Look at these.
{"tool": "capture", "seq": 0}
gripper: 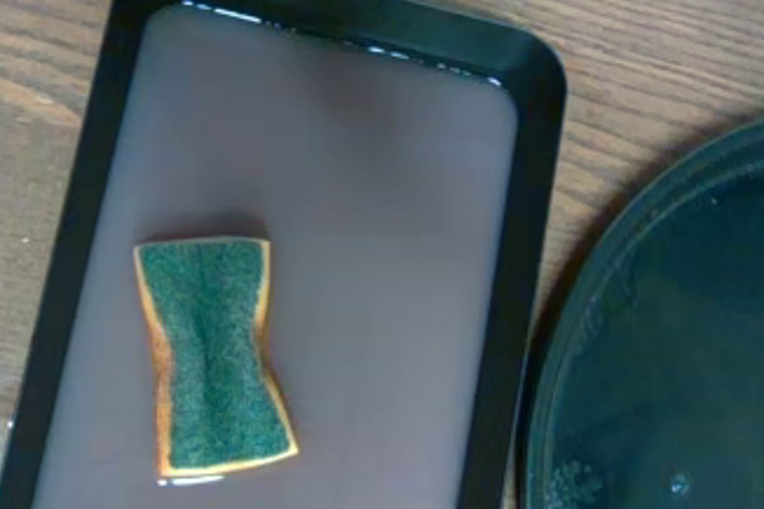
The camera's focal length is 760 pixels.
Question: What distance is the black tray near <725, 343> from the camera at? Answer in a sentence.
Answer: From where the picture was taken, the black tray near <725, 343> is about 35.1 cm away.

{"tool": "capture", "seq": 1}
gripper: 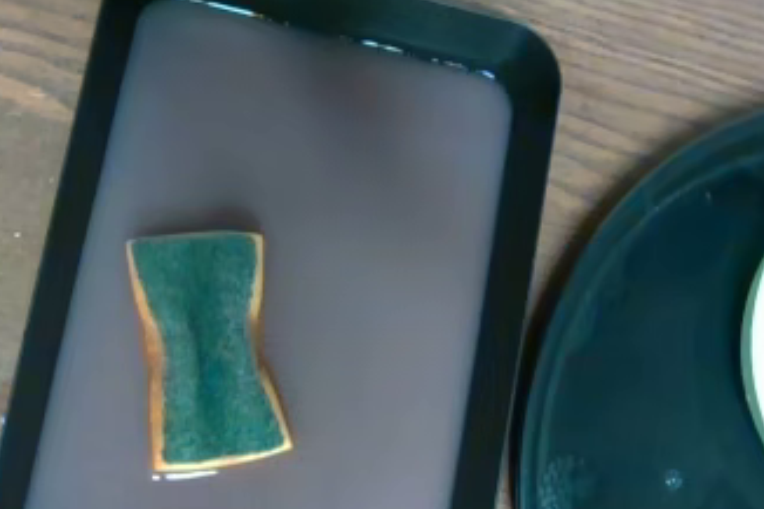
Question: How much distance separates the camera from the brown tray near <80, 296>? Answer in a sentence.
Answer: From where the picture was taken, the brown tray near <80, 296> is about 31.5 cm away.

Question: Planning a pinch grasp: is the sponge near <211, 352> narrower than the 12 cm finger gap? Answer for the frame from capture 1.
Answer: Yes.

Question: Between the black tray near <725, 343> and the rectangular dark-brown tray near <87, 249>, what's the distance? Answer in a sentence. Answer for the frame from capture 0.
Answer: Measured in 3D, the distance from the black tray near <725, 343> to the rectangular dark-brown tray near <87, 249> is 29.0 cm.

